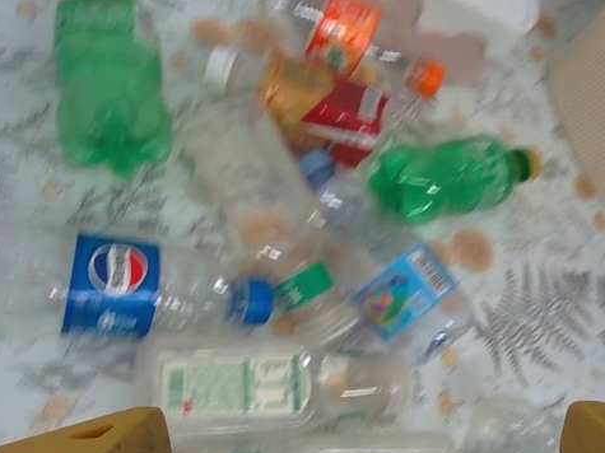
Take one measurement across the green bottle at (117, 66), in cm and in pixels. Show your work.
Physical span ≈ 5.8 cm
Endpoints: (59, 76), (160, 59)
Apparent span = √((160 - 59)² + (76 - 59)²) = 102 px
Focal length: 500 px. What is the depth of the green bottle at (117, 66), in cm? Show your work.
Distance = focal length · physical span / apparent span = 500 · 5.8 / 102 = 28.4 cm
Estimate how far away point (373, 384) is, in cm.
30.9
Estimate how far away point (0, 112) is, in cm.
30.9
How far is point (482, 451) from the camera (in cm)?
37.2
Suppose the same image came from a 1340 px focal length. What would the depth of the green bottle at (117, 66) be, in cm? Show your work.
Distance = focal length · physical span / apparent span = 1340 · 5.8 / 102 = 76.2 cm
